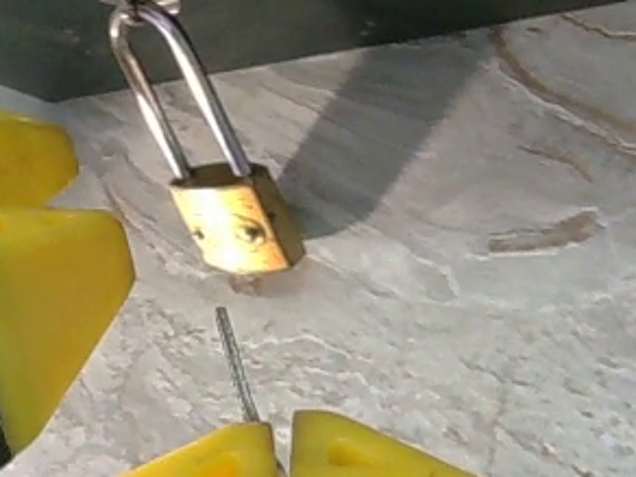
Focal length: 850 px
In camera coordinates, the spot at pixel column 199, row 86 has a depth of 190 millimeters.
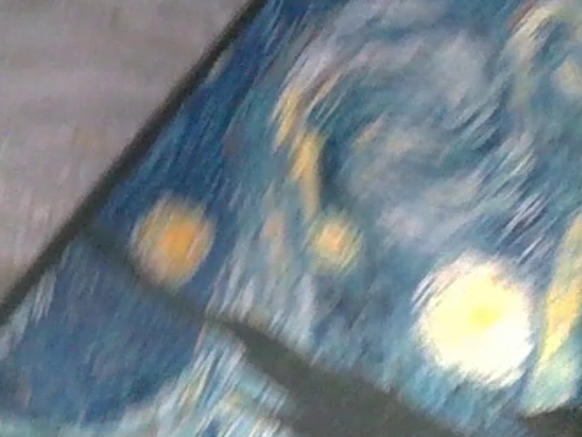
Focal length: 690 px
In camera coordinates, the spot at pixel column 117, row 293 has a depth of 144 millimeters.
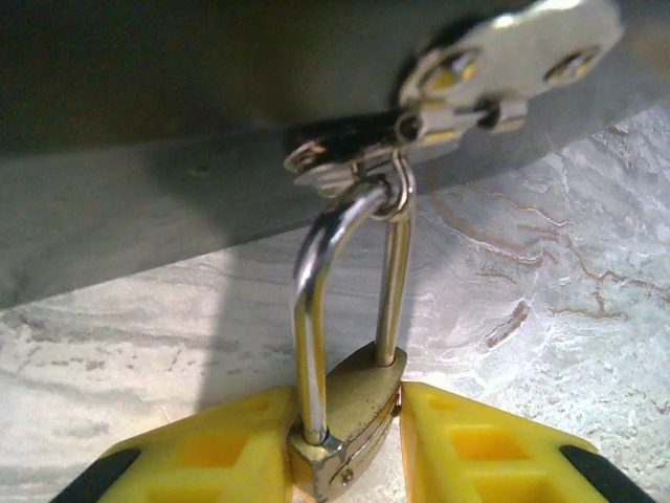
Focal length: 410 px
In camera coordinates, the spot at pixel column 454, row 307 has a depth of 129 millimeters.
